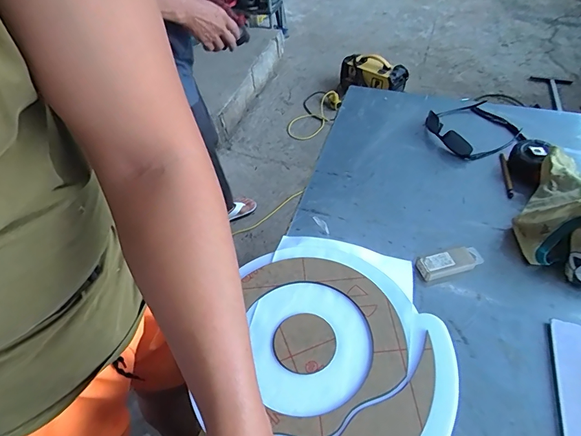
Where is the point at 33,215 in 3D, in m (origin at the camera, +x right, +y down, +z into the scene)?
(-0.187, -0.002, 0.277)

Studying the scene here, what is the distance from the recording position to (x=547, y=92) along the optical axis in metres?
2.236

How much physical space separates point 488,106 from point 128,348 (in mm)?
878

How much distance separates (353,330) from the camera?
458 mm

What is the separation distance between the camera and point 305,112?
2.173 m

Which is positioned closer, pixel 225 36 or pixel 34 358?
pixel 34 358

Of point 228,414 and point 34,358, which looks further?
point 34,358

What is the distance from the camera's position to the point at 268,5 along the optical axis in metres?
2.366

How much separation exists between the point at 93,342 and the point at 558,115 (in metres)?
0.985

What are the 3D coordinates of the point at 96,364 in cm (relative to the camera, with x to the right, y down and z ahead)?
(-22.5, 17.0, 44.3)

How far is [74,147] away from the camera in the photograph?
32.0 cm

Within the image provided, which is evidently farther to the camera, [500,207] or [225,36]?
[225,36]

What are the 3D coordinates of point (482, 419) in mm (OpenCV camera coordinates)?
(226, 237, 448)

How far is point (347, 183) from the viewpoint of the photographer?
711 mm

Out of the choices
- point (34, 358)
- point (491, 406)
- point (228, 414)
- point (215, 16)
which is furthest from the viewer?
point (215, 16)

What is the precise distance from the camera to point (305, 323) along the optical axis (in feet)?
1.528

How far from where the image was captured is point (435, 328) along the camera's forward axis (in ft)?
1.493

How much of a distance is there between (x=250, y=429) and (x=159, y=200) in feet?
0.593

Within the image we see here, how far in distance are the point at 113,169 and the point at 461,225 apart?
55.6cm

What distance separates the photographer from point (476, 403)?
460 mm

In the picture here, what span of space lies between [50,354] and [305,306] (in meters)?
0.282

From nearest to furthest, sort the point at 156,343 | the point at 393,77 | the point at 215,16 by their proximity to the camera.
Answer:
the point at 156,343
the point at 215,16
the point at 393,77

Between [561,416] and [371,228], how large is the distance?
1.129 feet
